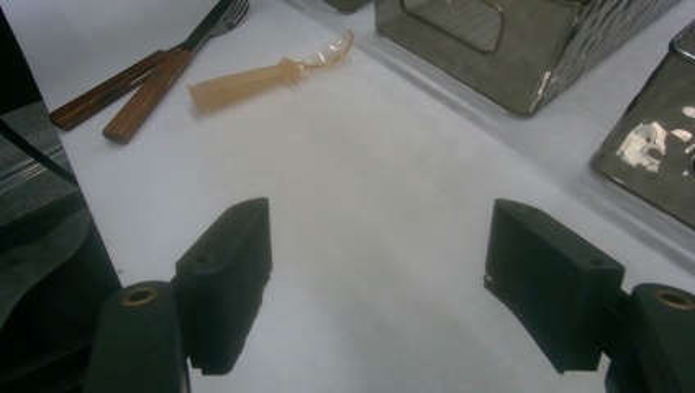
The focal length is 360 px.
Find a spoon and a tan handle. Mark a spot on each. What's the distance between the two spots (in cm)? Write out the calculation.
Spoon: at (68, 117), depth ≈ 25.4 cm
Tan handle: at (223, 90), depth ≈ 25.3 cm
Offset across the image ≈ 11.4 cm
Depth offset = 25.4 − 25.3 = 0.1 cm
Total distance = √(offset across the image² + depth offset²) = √(11.4² + 0.1²) = 11.4 cm
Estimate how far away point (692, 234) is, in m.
0.179
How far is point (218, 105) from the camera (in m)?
0.258
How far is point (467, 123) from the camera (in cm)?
23.4
